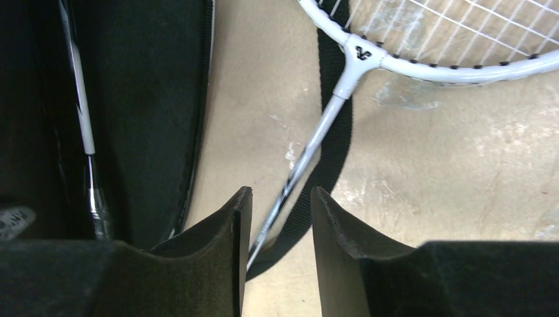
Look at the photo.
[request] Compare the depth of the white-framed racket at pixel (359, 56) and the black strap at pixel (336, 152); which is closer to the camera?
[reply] white-framed racket
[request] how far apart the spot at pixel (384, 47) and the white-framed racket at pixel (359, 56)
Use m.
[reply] 0.017
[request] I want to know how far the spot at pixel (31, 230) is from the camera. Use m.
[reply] 0.178
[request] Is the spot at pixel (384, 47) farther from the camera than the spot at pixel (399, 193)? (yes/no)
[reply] No.
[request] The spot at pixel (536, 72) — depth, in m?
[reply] 0.128
